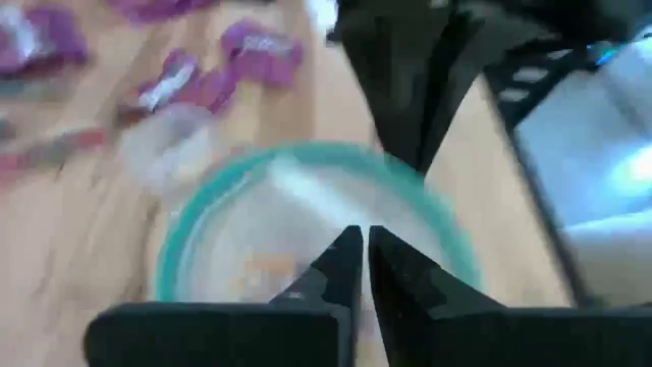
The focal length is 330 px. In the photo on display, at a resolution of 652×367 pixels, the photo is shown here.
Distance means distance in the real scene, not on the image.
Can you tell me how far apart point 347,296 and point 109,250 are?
0.560 ft

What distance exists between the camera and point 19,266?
0.165 m

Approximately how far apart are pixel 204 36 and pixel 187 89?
0.072 meters

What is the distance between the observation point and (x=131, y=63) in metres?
0.257

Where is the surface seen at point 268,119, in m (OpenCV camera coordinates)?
(-0.047, -0.052, 0.257)

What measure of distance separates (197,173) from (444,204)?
180 millimetres

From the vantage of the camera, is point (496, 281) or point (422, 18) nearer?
point (422, 18)

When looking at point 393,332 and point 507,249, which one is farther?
point 507,249

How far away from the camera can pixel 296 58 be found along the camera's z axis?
307mm

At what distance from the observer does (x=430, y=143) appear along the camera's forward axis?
161 millimetres

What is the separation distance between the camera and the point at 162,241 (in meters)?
0.189

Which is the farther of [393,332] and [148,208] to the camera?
[148,208]

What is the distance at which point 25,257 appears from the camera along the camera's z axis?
0.550 feet

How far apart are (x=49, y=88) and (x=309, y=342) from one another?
285 millimetres

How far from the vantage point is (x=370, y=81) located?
0.490 feet

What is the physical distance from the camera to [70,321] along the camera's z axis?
157 mm

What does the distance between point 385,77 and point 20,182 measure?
8.31 inches

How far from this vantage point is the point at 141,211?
19.5 cm

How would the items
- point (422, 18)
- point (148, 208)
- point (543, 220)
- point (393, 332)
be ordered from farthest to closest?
point (543, 220) > point (148, 208) > point (422, 18) > point (393, 332)

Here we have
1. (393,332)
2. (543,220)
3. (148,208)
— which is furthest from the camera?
(543,220)

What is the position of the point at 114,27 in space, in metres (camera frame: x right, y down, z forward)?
(-0.180, -0.134, 0.274)

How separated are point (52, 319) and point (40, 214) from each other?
61mm

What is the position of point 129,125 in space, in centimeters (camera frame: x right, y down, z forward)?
(-13.8, -4.2, 22.6)
